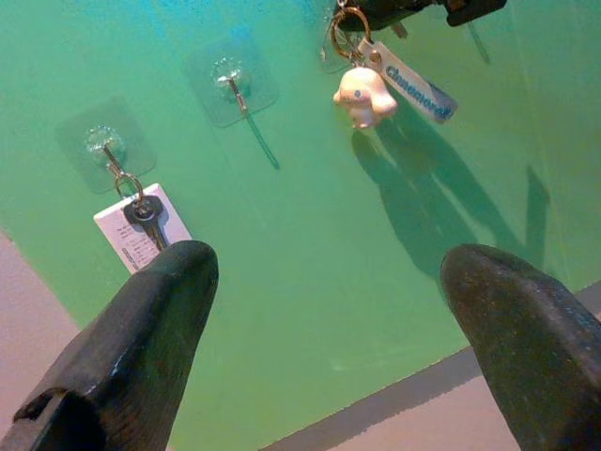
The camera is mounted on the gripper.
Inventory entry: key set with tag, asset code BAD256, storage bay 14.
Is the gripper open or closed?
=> The gripper is open, with a wide gap between its two fingers.
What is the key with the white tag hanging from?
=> It is hanging from a clear adhesive hook on the left side of the green board.
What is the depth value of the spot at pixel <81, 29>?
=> About 25.0 cm
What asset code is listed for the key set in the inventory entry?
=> BAD256
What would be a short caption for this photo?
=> Keys and a charm on a green board
